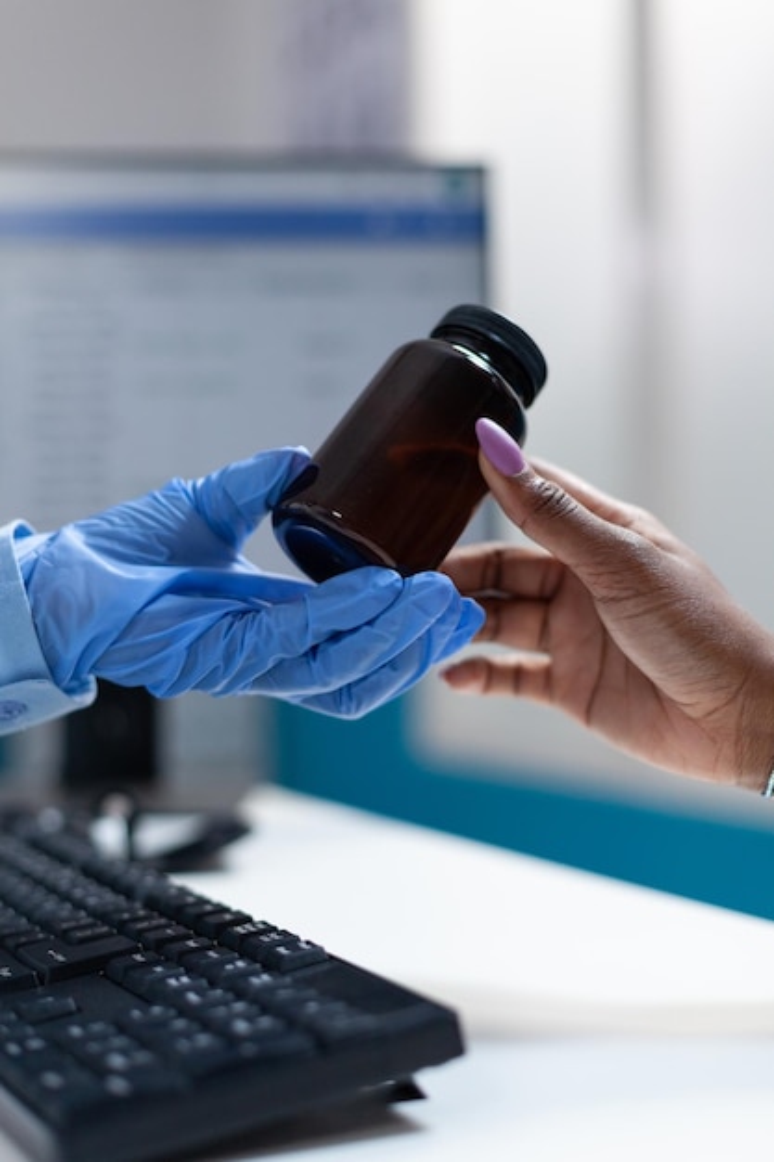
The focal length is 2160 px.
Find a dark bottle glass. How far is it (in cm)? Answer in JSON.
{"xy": [411, 450], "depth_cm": 75.0}
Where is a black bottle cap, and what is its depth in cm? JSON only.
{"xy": [498, 346], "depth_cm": 76.5}
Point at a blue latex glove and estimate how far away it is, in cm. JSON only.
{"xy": [225, 606], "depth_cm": 78.8}
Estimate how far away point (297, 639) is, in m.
0.764
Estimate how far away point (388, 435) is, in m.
0.753
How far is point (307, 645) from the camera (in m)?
0.764
